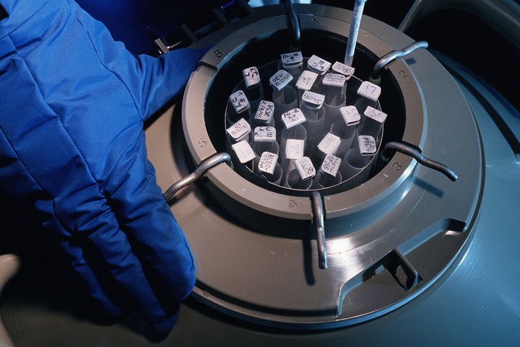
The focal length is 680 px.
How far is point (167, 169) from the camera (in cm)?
41.6
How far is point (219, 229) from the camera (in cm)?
39.7
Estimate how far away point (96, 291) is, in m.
0.395
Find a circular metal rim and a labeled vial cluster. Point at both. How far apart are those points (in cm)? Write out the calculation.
Circular metal rim: at (287, 201), depth ≈ 38.0 cm
Labeled vial cluster: at (305, 123), depth ≈ 45.6 cm
Difference in the image plane ≈ 5.2 cm
Depth difference = 45.6 − 38.0 = 7.6 cm
Straight-line distance = √(difference in the image plane² + depth difference²) = √(5.2² + 7.6²) = 9.2 cm
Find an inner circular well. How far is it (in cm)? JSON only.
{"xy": [265, 60], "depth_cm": 47.2}
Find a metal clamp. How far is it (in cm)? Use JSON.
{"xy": [320, 229], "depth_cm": 36.7}
